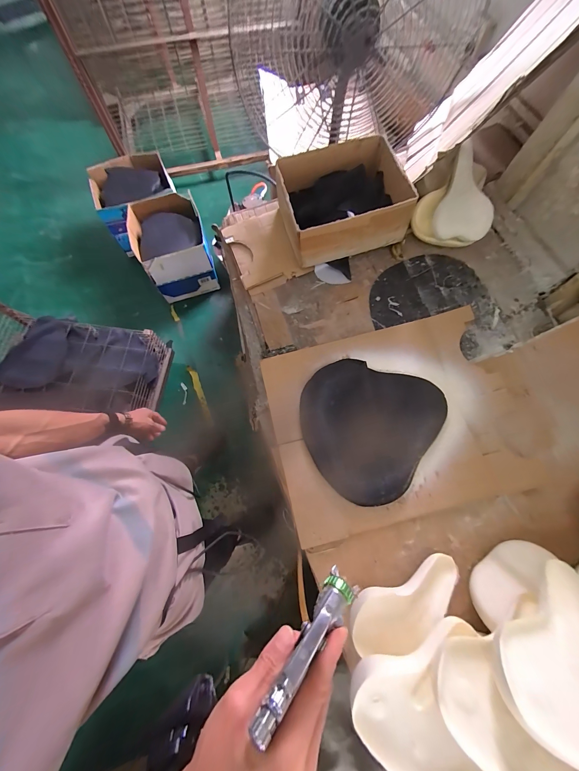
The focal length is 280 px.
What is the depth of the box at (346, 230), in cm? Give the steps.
Edge pixels: (284, 227), (416, 189)
True size ≈ 39.4 cm
Apparent size = sqrt((416 - 284)^2 + (227 - 189)^2) = 137 px
Distance from the camera = focal length * true size / apparent size = 280 * 39.4 / 137 = 80.5 cm
